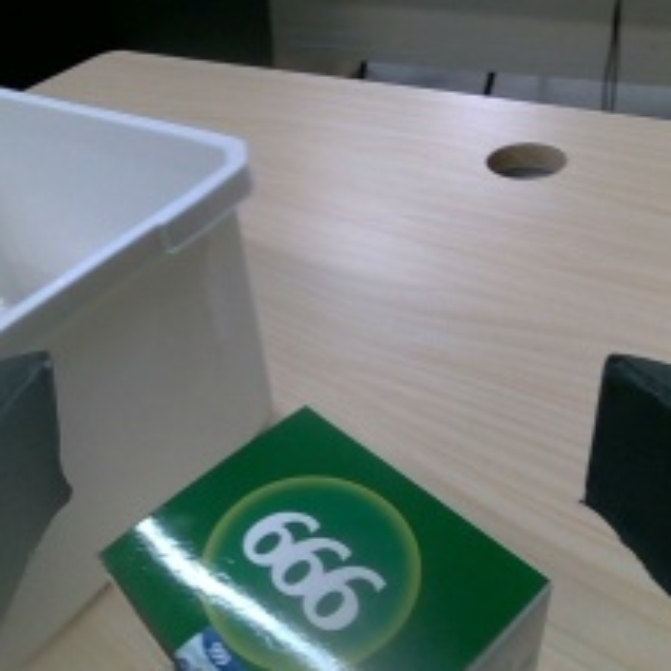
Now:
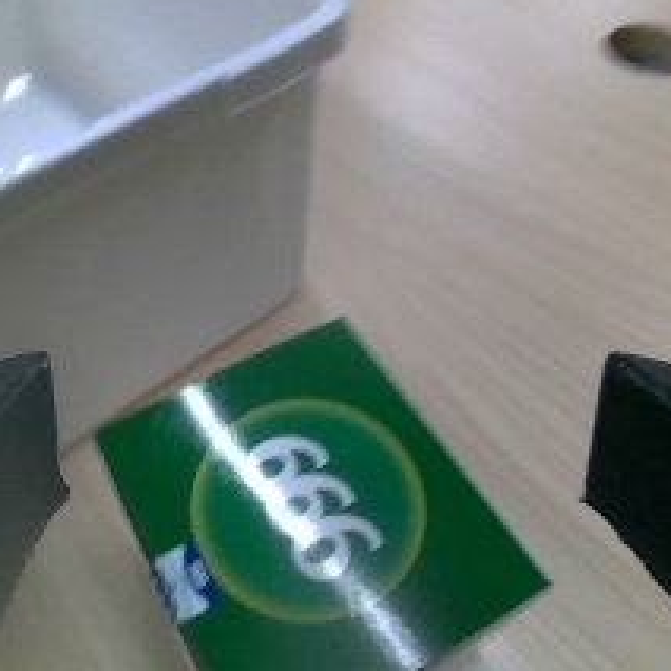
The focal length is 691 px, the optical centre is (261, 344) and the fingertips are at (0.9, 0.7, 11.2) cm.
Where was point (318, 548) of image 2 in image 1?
[327, 601]
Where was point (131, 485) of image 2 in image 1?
[142, 591]
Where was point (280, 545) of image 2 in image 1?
[292, 607]
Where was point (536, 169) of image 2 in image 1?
[457, 270]
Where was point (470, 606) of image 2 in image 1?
[478, 619]
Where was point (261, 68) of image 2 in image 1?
[186, 213]
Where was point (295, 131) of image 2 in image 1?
[231, 262]
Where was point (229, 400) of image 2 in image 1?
[219, 494]
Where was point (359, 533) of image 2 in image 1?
[362, 579]
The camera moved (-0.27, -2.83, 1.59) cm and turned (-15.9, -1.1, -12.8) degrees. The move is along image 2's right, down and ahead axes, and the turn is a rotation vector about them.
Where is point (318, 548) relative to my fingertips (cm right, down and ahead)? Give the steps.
Match in image 1: (327, 601)
Lens distortion: small
Corrected for the turn = (327, 601) rotated by (15.9, 1.1, 12.8) degrees = (301, 409)
Shift in y = 409 − 548 = -139 px
Pixels from centre = 409 − 344 = 65 px
Depth = (focal length × move down − pixels from centre × move ahead) ÷ shift = (691 × (-2.83) − 65 × 1.59) ÷ (-139) = (-1955.53 − 103.35) ÷ (-139) = -2058.88 ÷ (-139) = 14.8 cm
Right of the camera = (x − centre x) × depth ÷ focal length = (318 − 261) × 14.8 ÷ 691 = 1.2 cm
Down from the camera = (y − centre y) × depth ÷ focal length = (548 − 344) × 14.8 ÷ 691 = 4.4 cm
Offset = (right, down, depth) − fingertips = (1.2, 4.4, 14.8) − (0.9, 0.7, 11.2) = (0.3, 3.7, 3.6) cm
If I closed now, would that point be between the fingertips? no
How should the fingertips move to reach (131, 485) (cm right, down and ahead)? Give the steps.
Match in image 1: (142, 591)
Lens distortion: small
Corrected for the turn = (142, 591) rotated by (15.9, 1.1, 12.8) degrees = (133, 362)
Shift in y = 362 − 485 = -123 px
Pixels from centre = 362 − 344 = 18 px
Depth = (focal length × move down − pixels from centre × move ahead) ÷ shift = (691 × (-2.83) − 18 × 1.59) ÷ (-123) = (-1955.53 − 28.62) ÷ (-123) = -1984.15 ÷ (-123) = 16.1 cm
Right of the camera = (x − centre x) × depth ÷ focal length = (131 − 261) × 16.1 ÷ 691 = -3.0 cm
Down from the camera = (y − centre y) × depth ÷ focal length = (485 − 344) × 16.1 ÷ 691 = 3.3 cm
Offset = (right, down, depth) − fingertips = (-3.0, 3.3, 16.1) − (0.9, 0.7, 11.2) = (-3.9, 2.6, 4.9) cm
If I closed now, would that point be between the fingertips? no
